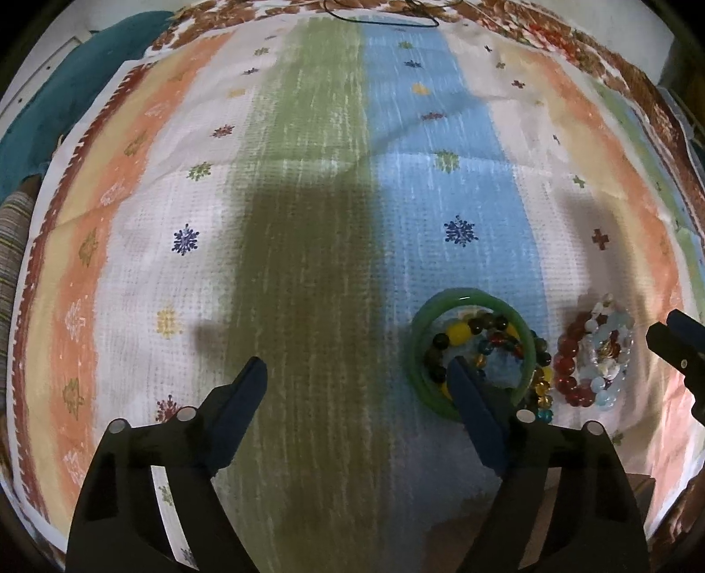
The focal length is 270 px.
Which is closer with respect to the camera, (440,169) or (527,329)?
(527,329)

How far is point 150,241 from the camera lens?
0.160 meters

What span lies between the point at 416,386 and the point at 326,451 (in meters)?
0.059

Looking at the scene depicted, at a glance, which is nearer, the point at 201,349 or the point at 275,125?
the point at 201,349

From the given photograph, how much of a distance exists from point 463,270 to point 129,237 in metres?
0.250

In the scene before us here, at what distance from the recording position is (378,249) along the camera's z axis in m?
0.161

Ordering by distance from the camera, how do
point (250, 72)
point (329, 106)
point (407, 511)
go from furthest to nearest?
point (250, 72) → point (329, 106) → point (407, 511)

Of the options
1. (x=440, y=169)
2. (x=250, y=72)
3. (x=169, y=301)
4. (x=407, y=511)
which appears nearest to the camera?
(x=407, y=511)

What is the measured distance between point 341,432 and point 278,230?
0.409 ft

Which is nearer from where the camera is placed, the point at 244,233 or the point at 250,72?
the point at 244,233

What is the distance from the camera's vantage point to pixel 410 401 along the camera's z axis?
133mm

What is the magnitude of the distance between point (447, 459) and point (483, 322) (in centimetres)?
8.3

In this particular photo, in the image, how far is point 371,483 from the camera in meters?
0.117

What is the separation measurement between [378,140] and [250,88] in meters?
0.164

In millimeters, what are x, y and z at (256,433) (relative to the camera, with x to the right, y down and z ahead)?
(-52, 79, 124)

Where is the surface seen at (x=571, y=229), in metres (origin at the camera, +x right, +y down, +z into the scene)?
(0.176, -0.047, 0.163)

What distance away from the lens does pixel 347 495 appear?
11.4 centimetres

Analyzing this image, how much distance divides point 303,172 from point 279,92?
12.1cm

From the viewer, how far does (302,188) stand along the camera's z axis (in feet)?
0.572

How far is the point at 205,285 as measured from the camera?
0.495 feet

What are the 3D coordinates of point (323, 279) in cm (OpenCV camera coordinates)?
(-1.7, -0.4, 15.5)

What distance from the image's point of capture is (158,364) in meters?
0.134

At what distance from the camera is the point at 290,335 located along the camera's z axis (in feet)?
0.471
